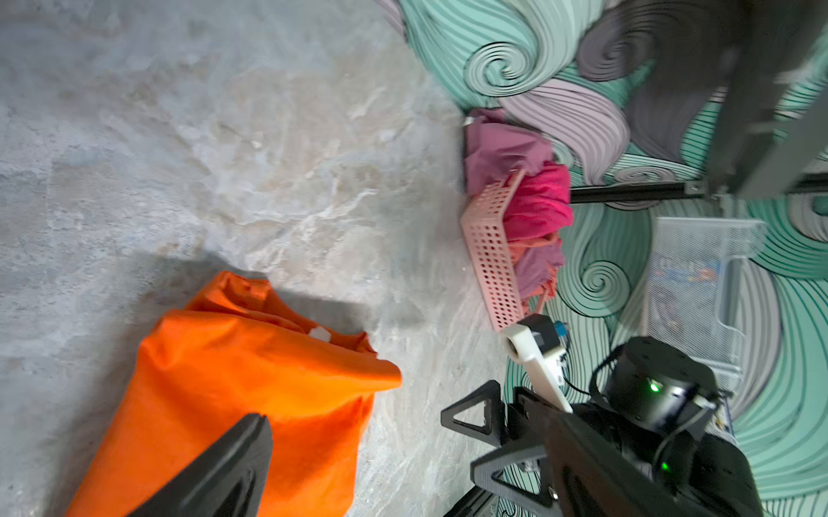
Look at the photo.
Lateral shift needed to align the end effector with the pink perforated basket near (481, 221)? Tell me briefly. -> 4.9 in right, approximately.
Where along the depth axis is the pink perforated basket near (481, 221), counting from the camera? Tell me briefly. -> 19.4 in or so.
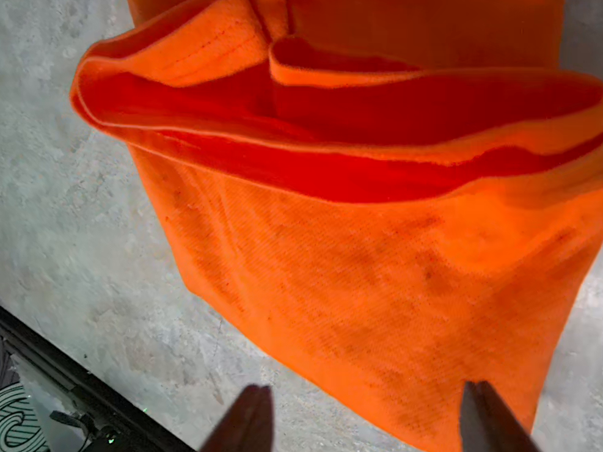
Lateral shift needed to align the end effector with the cloth near (374, 158)? Tell me briefly. -> 0.2 in right, approximately.
Where along the depth axis is the cloth near (374, 158), counting from the camera? Tell me briefly. -> 5.1 in or so.
